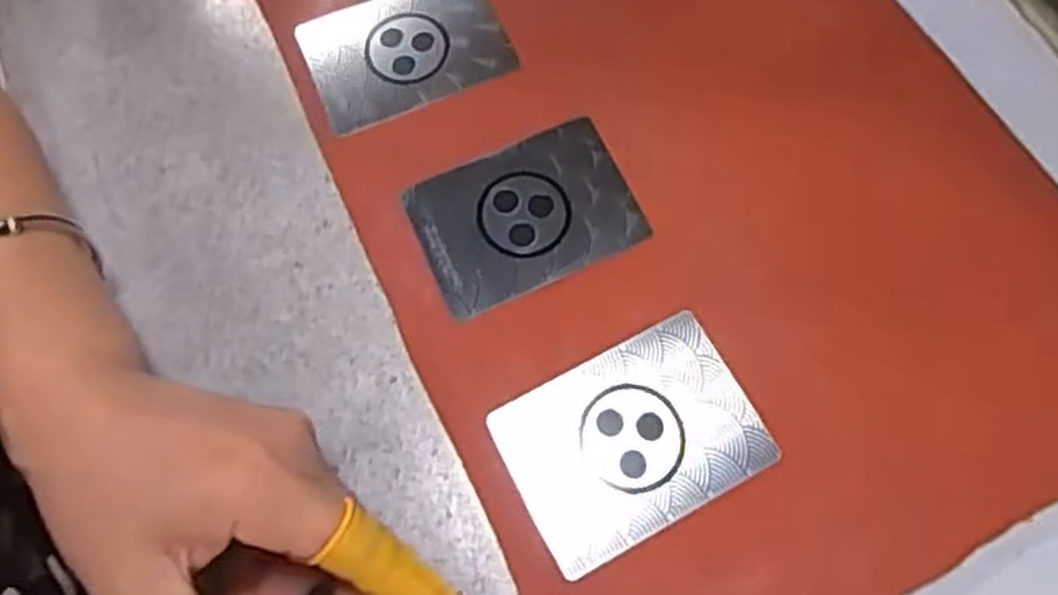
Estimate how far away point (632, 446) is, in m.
0.320
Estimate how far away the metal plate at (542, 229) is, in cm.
36.2
